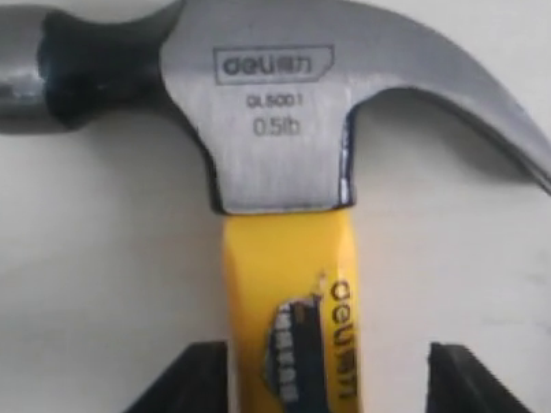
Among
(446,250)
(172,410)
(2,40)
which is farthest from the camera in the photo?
(446,250)

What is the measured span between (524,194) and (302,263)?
5.2 cm

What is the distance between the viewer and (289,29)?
0.11 m

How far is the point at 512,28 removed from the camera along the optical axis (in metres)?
0.13

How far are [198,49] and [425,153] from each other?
0.170 feet

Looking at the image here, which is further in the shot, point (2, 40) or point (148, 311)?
point (148, 311)

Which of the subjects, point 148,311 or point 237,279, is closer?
point 237,279

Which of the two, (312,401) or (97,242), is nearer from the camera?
(312,401)

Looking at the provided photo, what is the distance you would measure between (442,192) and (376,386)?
4.3 centimetres

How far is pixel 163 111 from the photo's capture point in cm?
11.3

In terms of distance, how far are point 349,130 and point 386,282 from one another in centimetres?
4.2

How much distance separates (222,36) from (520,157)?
0.179 feet

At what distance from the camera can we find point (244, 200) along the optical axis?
0.11m

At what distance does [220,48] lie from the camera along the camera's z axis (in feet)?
0.35

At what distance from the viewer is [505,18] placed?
0.13 metres

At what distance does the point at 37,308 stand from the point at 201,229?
0.04 m

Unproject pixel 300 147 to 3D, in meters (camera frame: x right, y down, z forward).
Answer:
(0.004, -0.010, 0.109)

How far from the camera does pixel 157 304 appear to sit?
14.1 cm

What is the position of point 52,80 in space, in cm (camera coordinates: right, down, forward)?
(-3.6, -2.0, 11.2)

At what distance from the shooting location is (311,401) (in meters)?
0.12

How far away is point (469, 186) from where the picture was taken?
0.13 metres

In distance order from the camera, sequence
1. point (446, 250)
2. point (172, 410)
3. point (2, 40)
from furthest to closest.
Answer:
1. point (446, 250)
2. point (2, 40)
3. point (172, 410)

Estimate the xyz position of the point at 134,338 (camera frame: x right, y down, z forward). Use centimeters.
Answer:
(-2.9, 2.7, 14.2)
